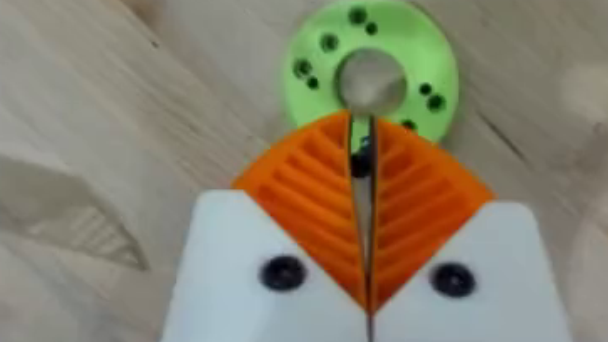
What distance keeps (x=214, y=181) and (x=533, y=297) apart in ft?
0.788

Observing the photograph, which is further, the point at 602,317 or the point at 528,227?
the point at 602,317

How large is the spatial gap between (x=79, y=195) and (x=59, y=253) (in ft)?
0.123

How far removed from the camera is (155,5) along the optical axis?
1.092 feet

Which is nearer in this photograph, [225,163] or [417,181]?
[417,181]

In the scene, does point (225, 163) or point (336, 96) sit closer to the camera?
point (336, 96)

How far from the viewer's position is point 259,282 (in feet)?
0.456

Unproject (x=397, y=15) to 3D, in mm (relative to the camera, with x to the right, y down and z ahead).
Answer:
(46, -76, 293)

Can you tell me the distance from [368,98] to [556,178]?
4.24 inches

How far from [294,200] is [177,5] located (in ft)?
0.666

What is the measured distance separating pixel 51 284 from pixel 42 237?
0.092ft

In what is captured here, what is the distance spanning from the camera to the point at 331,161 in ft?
0.574

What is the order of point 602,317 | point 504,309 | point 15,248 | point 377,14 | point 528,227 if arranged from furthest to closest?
point 15,248
point 602,317
point 377,14
point 528,227
point 504,309

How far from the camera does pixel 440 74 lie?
295 millimetres

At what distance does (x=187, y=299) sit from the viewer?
0.136 meters

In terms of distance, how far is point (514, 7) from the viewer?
301mm

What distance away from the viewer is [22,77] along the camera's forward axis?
0.354m

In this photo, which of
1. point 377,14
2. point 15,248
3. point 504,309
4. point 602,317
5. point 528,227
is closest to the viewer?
point 504,309

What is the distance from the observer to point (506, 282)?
13.2cm

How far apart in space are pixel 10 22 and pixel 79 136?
0.239ft

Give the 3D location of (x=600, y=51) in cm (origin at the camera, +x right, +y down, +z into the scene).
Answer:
(15.1, -6.1, 29.8)

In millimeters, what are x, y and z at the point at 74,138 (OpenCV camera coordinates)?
(-127, -19, 356)

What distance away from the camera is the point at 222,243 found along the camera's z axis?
0.493 feet
